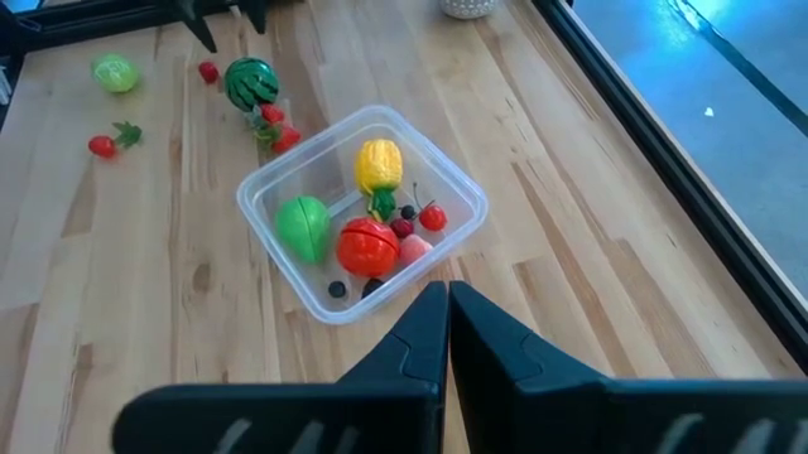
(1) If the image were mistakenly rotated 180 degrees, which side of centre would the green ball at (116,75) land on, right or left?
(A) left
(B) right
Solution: B
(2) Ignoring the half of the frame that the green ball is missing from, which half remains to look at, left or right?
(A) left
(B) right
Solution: A
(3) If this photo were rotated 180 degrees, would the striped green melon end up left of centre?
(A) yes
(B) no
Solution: B
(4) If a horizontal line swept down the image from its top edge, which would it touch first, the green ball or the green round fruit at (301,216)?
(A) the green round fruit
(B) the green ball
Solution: B
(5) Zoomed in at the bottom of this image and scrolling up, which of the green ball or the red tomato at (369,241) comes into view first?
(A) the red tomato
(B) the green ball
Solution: A
